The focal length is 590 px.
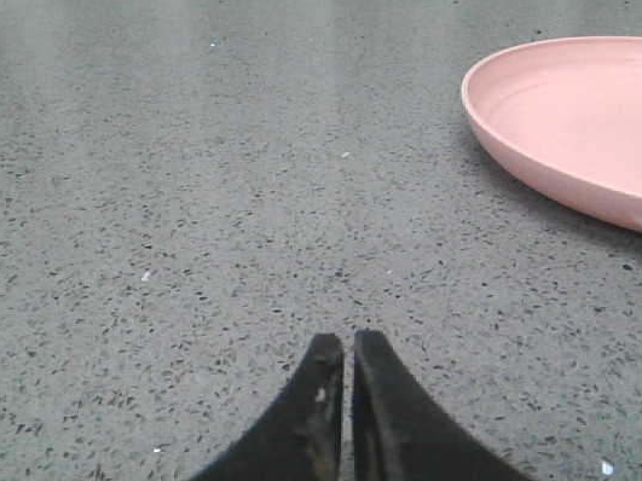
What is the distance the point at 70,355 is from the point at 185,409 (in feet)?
0.14

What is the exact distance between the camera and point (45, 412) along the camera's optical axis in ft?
0.55

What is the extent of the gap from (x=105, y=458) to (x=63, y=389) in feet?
0.10

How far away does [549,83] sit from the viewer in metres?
0.34

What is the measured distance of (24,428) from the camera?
0.16 meters

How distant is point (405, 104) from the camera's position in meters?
0.34

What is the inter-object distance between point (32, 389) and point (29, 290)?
0.157 feet

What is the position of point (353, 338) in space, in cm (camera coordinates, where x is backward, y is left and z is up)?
(-18.5, -1.0, -3.1)

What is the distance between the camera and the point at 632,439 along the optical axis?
154mm

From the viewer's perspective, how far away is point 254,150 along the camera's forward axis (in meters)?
0.30

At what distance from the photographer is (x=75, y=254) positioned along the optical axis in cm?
22.6

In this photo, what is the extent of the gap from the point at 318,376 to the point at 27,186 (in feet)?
0.73

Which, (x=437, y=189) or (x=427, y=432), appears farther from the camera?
(x=437, y=189)

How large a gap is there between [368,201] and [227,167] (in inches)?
2.84

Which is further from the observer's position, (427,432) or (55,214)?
(55,214)

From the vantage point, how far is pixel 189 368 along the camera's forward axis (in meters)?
0.18

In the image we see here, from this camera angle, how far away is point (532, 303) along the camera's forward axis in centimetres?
19.8

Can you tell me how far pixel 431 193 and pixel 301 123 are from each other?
0.10m

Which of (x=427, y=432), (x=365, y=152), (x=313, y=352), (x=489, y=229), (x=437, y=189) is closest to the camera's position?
(x=427, y=432)

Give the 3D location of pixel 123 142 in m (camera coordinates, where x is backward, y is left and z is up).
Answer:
(-0.307, 0.099, 0.050)

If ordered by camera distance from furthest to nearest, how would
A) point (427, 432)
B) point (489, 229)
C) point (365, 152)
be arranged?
point (365, 152) > point (489, 229) > point (427, 432)

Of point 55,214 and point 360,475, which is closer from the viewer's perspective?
point 360,475

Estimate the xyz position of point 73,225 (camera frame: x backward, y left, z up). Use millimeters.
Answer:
(-243, 98, 6)
